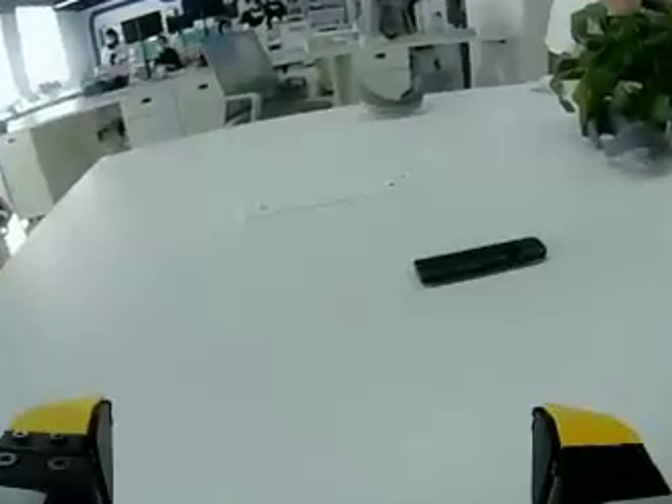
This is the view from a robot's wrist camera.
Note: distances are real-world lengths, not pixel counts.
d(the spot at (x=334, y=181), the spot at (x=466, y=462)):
0.53 metres
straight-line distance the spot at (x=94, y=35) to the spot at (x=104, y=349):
6.55 metres
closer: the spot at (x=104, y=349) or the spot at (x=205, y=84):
the spot at (x=104, y=349)
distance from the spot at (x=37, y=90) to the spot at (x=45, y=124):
2.63 metres
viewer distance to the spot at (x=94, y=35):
4.99 metres
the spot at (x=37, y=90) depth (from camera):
4.16 metres
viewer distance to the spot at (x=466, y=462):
0.26 metres
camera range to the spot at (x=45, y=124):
2.47 metres
